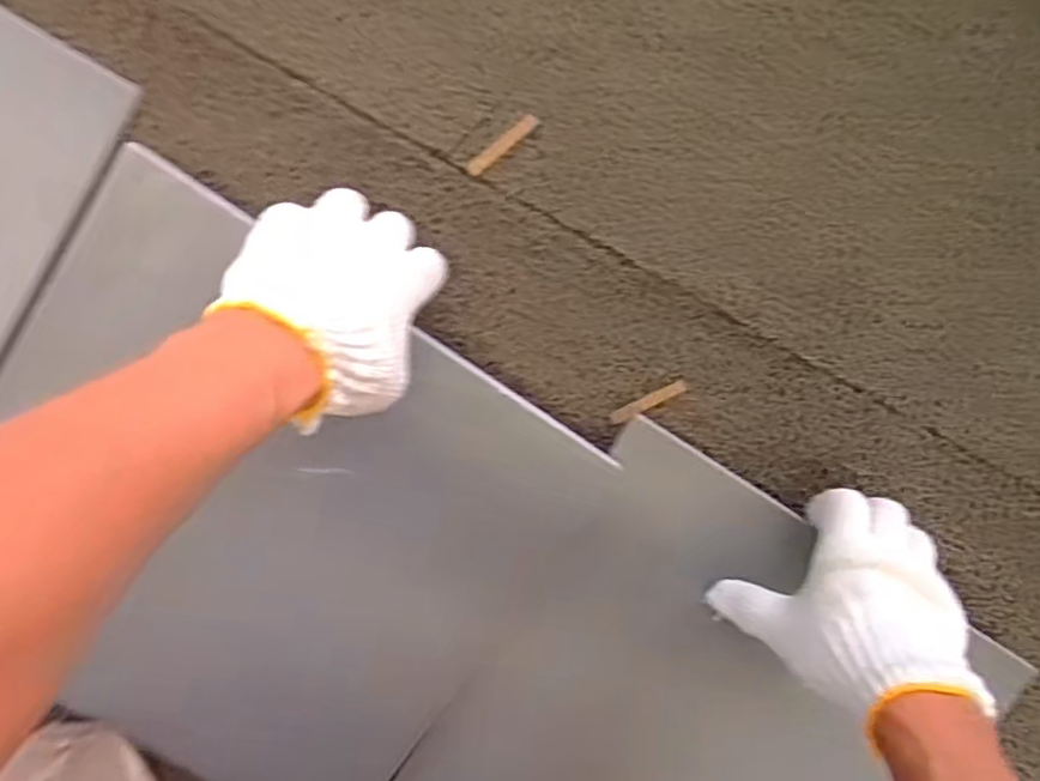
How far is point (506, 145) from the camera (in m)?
0.431
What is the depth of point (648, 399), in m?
0.456
